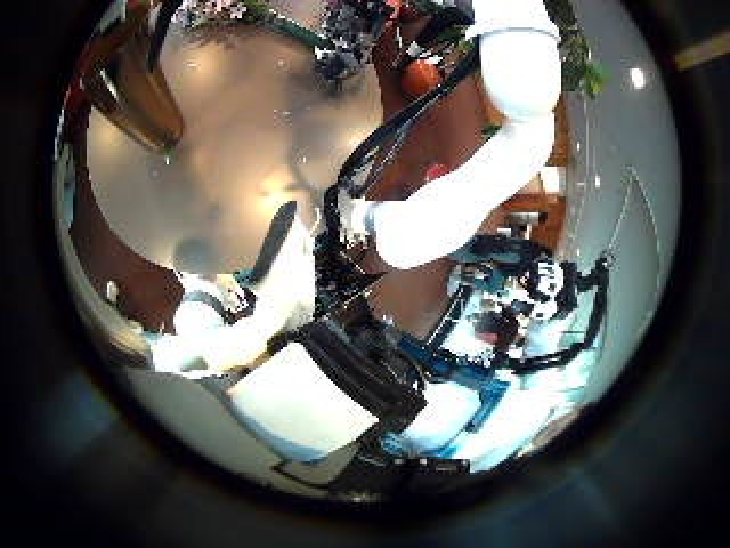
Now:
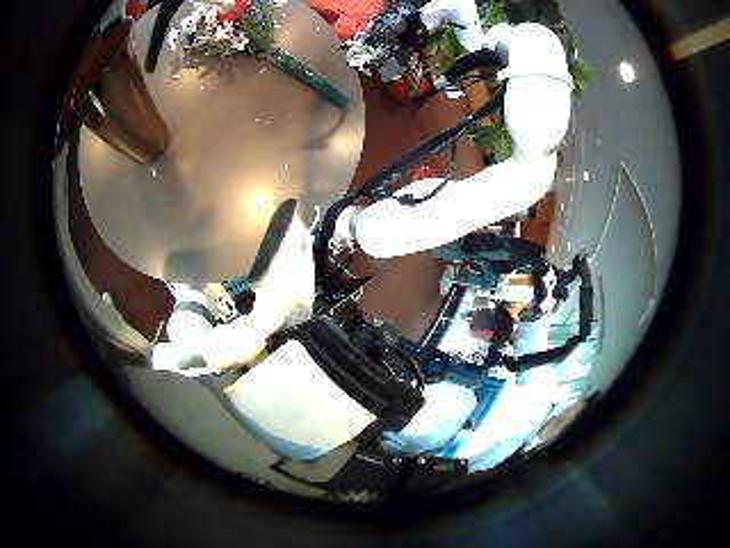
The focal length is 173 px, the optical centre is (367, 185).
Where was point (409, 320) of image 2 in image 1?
[414, 320]
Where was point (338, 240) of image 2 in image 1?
[351, 235]
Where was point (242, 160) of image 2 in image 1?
[257, 148]
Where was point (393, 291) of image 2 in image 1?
[400, 289]
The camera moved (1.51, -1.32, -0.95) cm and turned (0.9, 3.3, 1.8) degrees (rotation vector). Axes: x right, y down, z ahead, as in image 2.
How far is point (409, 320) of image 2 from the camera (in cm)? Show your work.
Same point in image 1: (414, 320)
Lens distortion: too large to triangulate
Depth by eye ≈ 195.9 cm
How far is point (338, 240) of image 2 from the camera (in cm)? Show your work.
Same point in image 1: (351, 235)
Lens distortion: small
Corrected for the turn = (351, 235) rotated by (-0.9, -3.3, -1.8) degrees = (342, 239)
Parallax in x = 342 − 338 = 4 px, too small to triangulate
Depth by eye ≈ 52.2 cm
